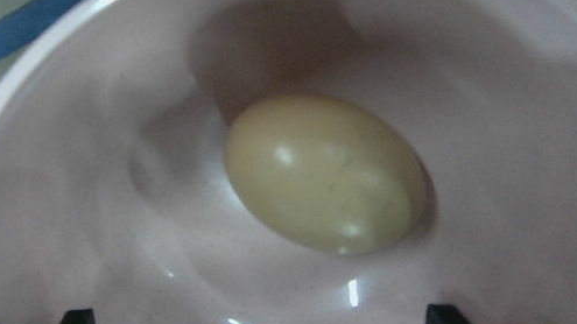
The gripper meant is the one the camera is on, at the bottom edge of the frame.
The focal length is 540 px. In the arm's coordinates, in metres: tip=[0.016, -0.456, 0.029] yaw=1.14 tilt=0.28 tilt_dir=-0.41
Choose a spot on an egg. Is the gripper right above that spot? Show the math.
Egg: pixel (316, 166)
Going straight down, the gripper lands at: (250, 275)
Error right in the picture ≈ 0.014 m
Error up in the picture ≈ 0.053 m
Picture right, in the arm's axes = (cos(yaw), sin(yaw)) = (cos(1.14), sin(1.14)) = (0.418, 0.909)
Picture up, in the arm's axes = (-sin(yaw), cos(yaw)) = (-0.909, 0.418)
Move = error right * picture right + error up * picture up = 0.014 * (0.418, 0.909) + 0.053 * (-0.909, 0.418) = (-0.042, 0.035) m
Goal = tip + move = (0.016, -0.456) + (-0.042, 0.035) = (-0.026, -0.421) m
Length of the move = sqrt((-0.042)^2 + 0.035^2) = 0.055 m
Lined up (within 0.02 m)? 0.055 >= 0.02, so no
